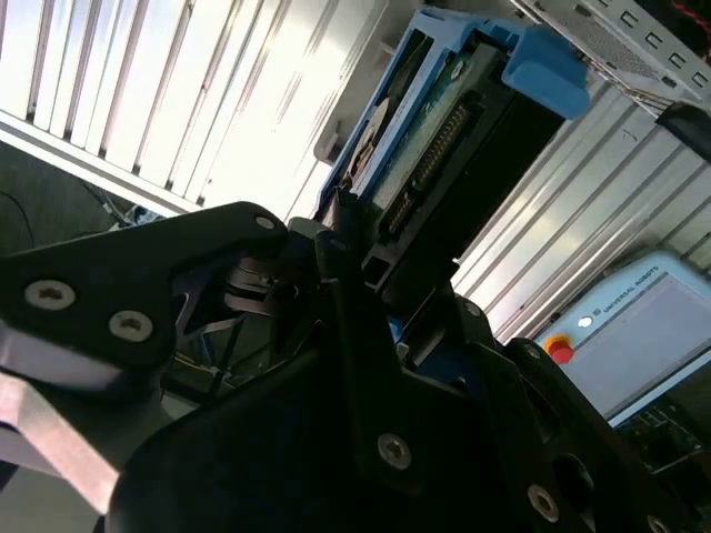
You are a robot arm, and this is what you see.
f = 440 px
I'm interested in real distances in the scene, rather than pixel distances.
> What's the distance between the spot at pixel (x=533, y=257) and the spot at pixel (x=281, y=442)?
55.3 centimeters
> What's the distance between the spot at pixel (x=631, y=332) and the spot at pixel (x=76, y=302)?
65.6 centimeters
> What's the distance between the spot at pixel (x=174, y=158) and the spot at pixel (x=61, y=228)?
128.2 centimeters
